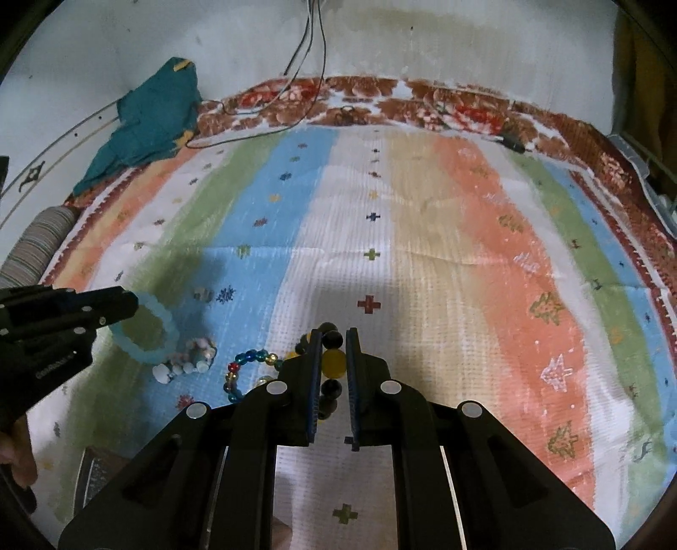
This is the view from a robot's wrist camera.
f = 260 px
the spot at pixel (141, 130) distance from viewpoint (cm)	53.7
camera range to the spot at pixel (466, 230) (cm)	28.3
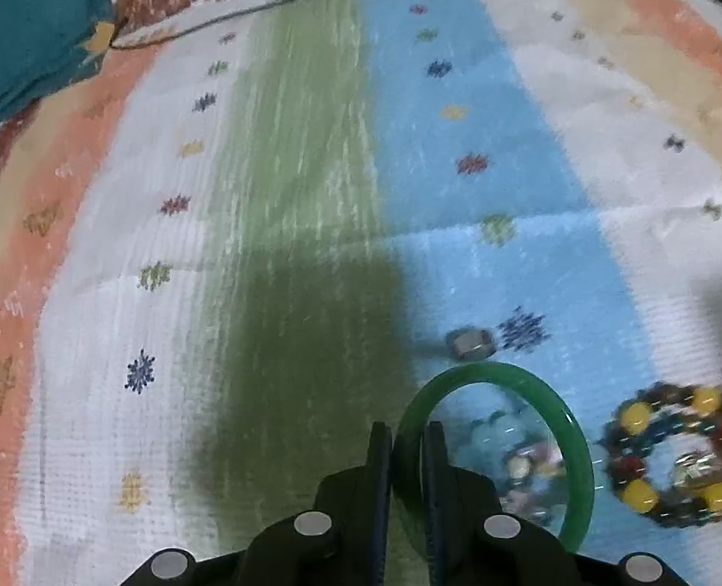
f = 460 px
the spot at pixel (450, 88) distance from viewpoint (cm)	30.8
camera range to the spot at pixel (32, 232) (cm)	29.4
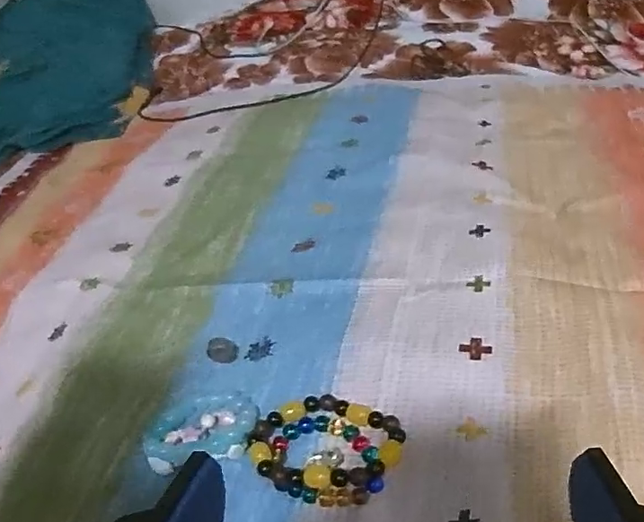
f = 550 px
the spot at pixel (168, 516) distance from viewpoint (cm)	9.0
camera range to the spot at pixel (346, 252) (cm)	43.1
